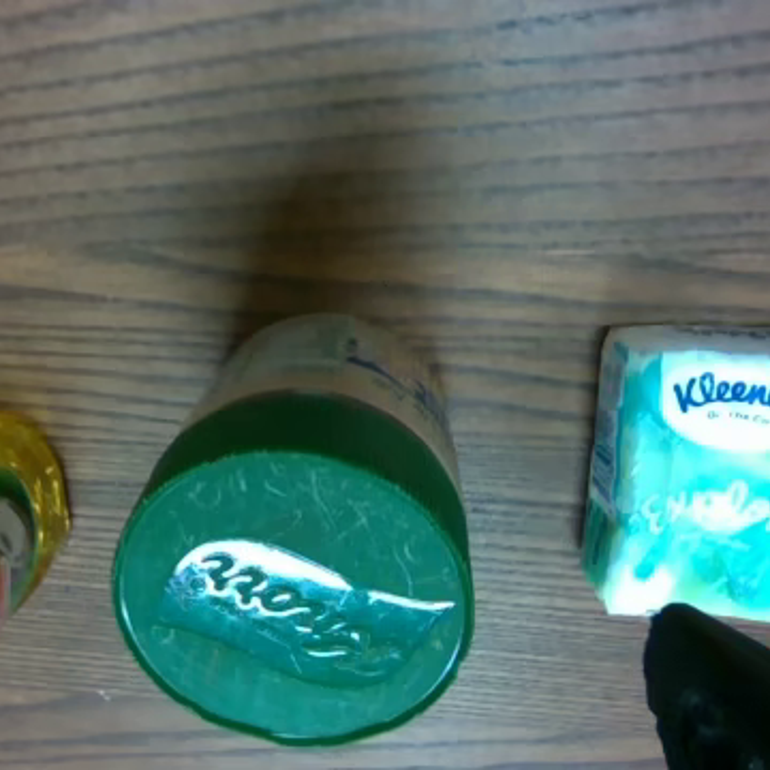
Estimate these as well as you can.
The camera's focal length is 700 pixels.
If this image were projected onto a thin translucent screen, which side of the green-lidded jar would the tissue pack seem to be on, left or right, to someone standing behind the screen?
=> left
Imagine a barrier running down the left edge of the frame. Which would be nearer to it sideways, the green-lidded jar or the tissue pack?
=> the green-lidded jar
